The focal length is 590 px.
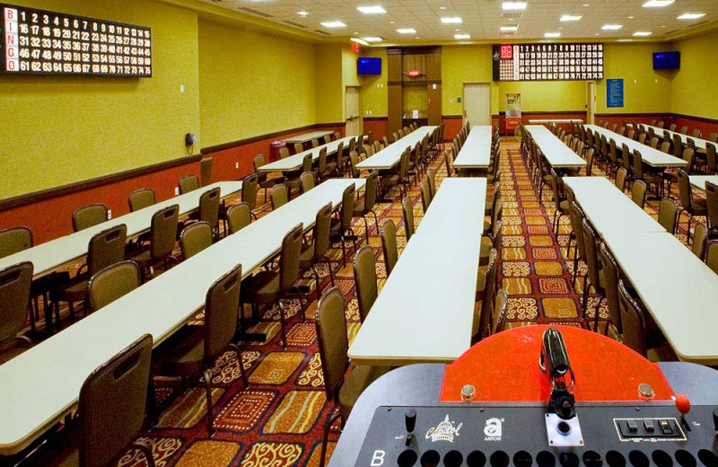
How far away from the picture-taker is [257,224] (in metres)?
5.69

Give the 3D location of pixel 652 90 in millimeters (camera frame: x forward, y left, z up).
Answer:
(21812, -10845, 5298)

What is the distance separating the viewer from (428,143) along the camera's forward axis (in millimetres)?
15570

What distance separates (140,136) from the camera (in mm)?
9445

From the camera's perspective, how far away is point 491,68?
22.0 metres

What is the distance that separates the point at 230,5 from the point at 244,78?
10.5 ft

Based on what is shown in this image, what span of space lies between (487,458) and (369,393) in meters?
0.34

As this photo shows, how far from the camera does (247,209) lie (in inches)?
244

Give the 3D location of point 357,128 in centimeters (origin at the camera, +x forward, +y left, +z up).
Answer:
(2227, 5, 395)

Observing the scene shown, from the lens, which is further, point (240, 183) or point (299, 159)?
point (299, 159)

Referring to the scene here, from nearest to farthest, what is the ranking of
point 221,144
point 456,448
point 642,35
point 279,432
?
point 456,448 → point 279,432 → point 221,144 → point 642,35

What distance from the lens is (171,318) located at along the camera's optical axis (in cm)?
326

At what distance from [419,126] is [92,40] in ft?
51.7

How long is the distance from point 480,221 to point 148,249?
3.39 meters

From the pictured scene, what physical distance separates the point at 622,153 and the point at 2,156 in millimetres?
10770

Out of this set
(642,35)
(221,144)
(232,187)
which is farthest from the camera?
(642,35)

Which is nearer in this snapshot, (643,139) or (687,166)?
(687,166)

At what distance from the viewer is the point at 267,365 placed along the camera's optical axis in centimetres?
458

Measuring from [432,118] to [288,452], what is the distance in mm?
20172

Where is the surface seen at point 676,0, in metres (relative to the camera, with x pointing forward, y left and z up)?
(11.68, -6.29, 4.62)

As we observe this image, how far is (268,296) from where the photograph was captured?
470cm

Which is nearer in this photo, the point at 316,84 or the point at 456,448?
the point at 456,448

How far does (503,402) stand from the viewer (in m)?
1.25
